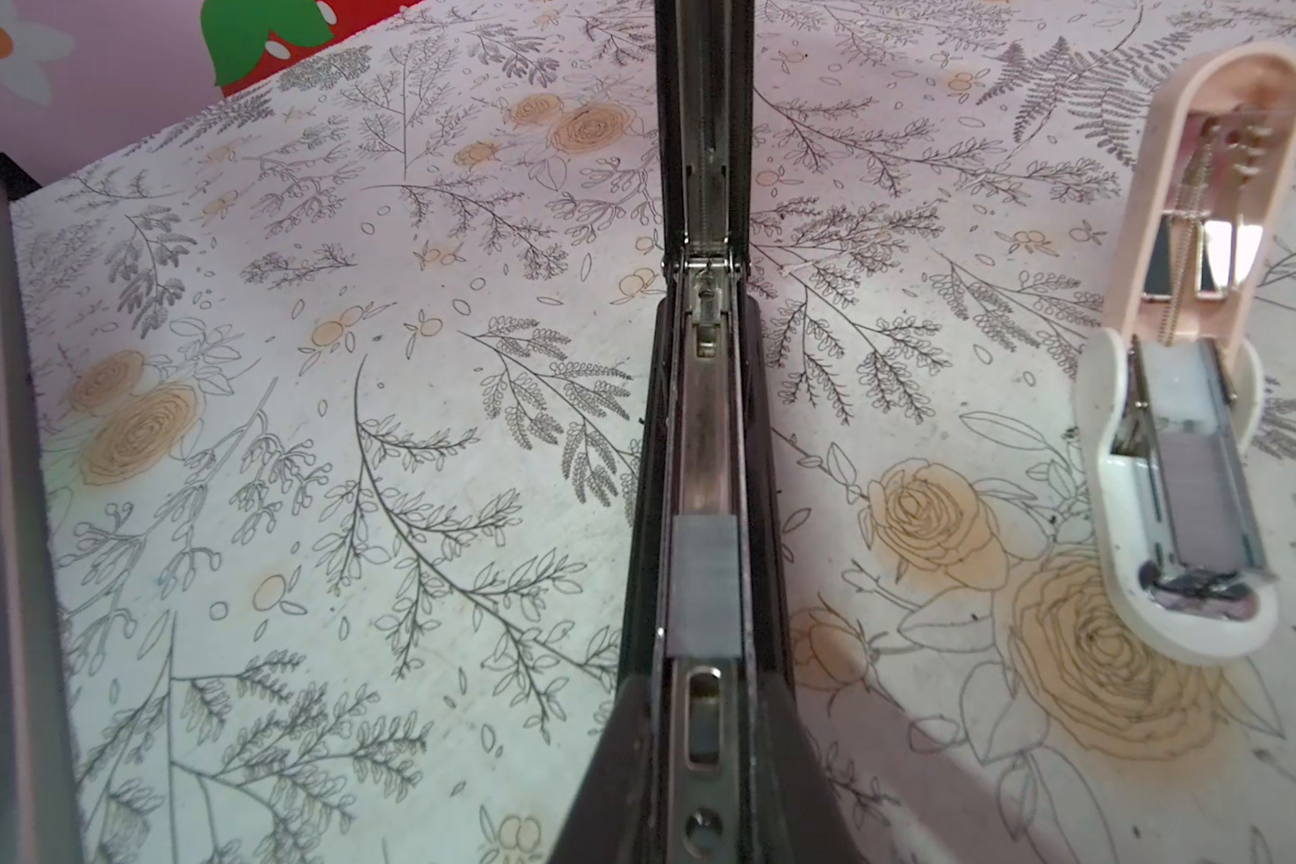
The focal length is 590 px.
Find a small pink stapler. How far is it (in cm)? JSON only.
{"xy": [1169, 395], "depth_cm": 12.7}
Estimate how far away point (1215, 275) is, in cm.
12.5
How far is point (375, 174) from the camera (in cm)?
28.4
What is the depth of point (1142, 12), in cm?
25.9
